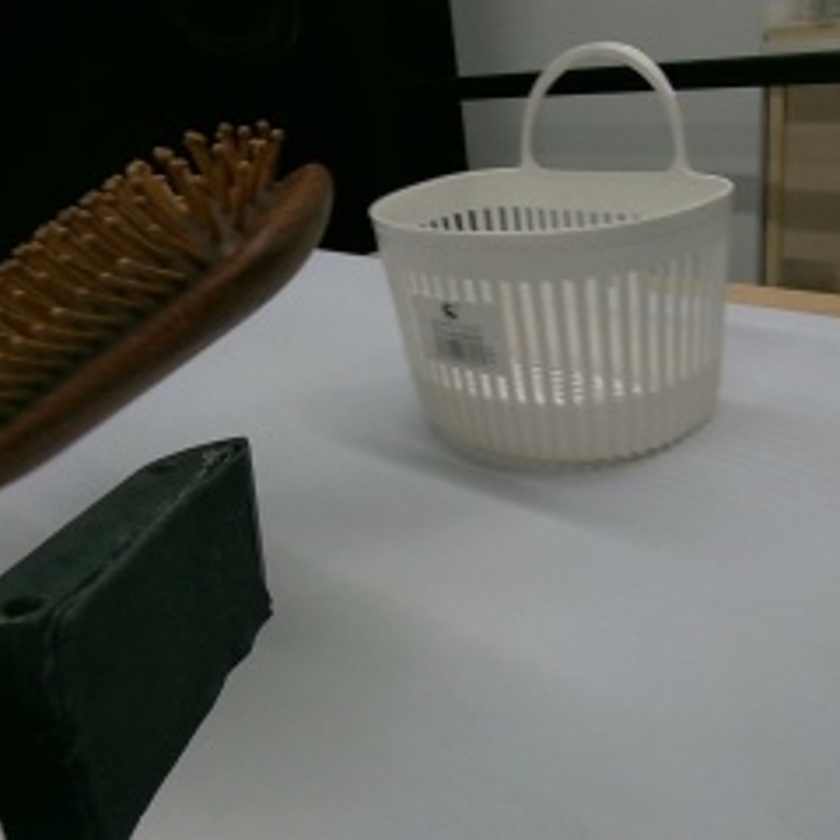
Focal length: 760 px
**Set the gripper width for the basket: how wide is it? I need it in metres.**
0.141

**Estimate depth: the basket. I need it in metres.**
0.282

